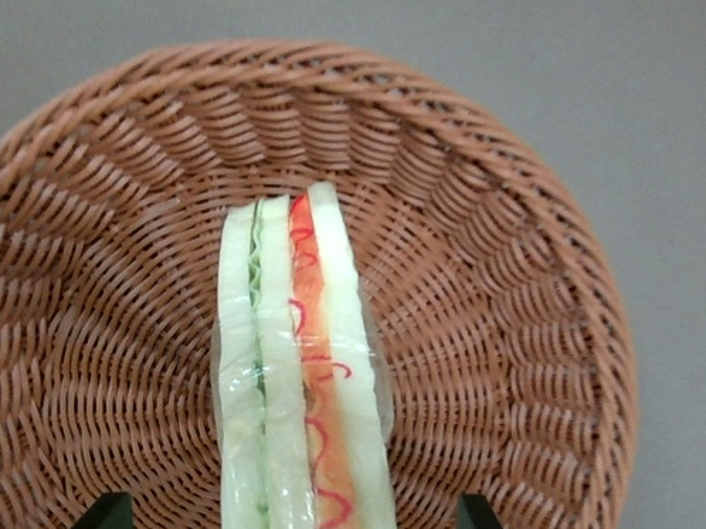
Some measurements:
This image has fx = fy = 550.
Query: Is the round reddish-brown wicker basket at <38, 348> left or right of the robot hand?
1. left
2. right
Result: 1
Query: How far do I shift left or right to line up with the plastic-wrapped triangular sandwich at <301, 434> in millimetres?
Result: 1 mm to the right
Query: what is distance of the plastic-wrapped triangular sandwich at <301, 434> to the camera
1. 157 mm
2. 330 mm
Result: 1
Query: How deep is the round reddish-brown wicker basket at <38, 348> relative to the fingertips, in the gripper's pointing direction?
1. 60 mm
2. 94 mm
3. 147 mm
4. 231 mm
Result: 2
